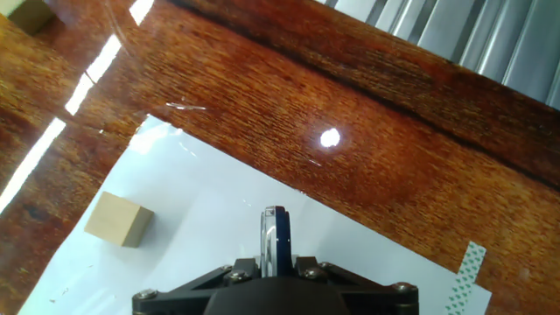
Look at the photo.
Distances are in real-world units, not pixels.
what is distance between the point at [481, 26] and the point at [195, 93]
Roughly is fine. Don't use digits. twenty-six centimetres
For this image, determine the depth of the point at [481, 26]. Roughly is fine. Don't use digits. thirty-five centimetres
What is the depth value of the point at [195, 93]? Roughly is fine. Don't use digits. thirty-three centimetres
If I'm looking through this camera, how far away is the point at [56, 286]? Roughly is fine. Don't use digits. twenty-nine centimetres
